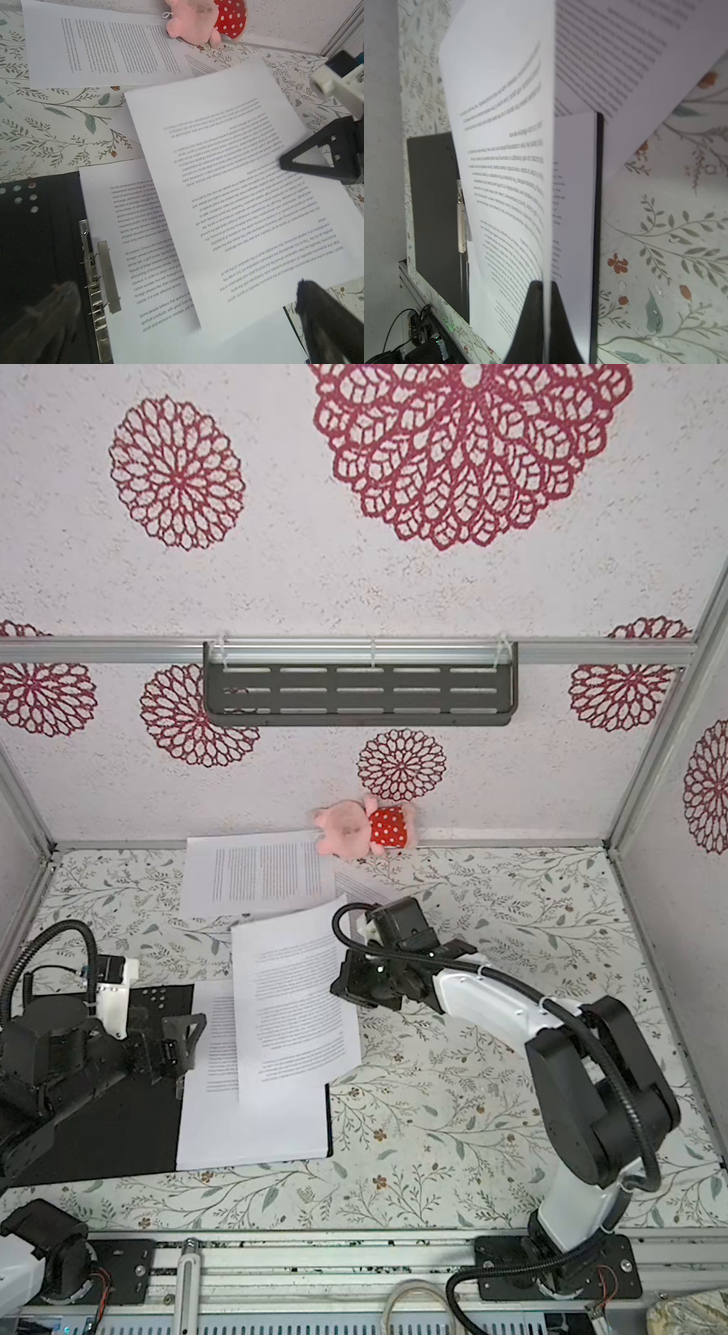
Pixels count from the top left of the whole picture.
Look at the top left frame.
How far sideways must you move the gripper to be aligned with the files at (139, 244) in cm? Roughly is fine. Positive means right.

-6

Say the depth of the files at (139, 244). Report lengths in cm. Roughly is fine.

28

